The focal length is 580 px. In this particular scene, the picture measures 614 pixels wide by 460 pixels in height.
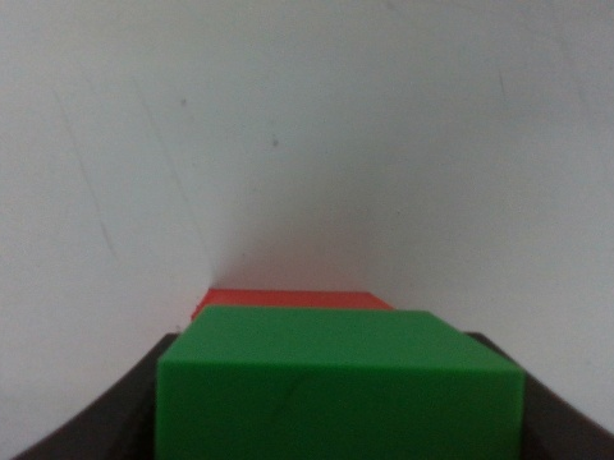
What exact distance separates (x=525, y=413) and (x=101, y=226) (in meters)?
0.125

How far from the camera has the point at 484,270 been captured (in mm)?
181

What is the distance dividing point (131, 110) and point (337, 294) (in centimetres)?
8.1

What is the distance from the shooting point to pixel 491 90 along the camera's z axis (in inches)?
7.03

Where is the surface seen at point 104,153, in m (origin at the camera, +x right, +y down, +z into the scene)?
(-0.059, -0.022, 0.166)

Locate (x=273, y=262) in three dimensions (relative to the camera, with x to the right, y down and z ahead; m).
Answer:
(-0.010, 0.010, 0.174)

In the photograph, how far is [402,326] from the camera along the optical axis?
0.412ft

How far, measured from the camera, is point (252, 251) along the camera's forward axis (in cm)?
17.3

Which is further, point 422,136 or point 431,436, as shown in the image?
point 422,136

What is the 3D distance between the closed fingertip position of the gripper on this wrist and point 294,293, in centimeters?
5.7

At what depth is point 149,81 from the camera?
166mm

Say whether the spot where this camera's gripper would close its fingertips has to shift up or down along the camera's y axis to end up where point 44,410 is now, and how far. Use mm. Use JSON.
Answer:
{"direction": "down", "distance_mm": 22}

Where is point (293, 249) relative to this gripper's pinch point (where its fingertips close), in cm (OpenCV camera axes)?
(-0.6, -2.5, 5.5)

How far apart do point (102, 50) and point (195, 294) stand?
75mm

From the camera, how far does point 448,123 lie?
0.177 meters

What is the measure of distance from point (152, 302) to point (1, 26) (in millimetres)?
89

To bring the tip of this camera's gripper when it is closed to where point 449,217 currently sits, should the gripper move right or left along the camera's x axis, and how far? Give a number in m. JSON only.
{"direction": "right", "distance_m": 0.041}

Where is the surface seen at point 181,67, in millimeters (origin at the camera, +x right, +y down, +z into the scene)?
(-37, -47, 167)

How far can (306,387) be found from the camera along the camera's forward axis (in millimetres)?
82

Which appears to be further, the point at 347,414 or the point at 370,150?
the point at 370,150

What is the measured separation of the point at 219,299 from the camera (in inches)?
6.66

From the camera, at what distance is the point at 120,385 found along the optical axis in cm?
9.2

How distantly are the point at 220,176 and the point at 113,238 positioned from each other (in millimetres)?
36

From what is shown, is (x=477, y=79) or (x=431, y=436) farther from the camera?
(x=477, y=79)

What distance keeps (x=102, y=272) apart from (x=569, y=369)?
14.7 cm
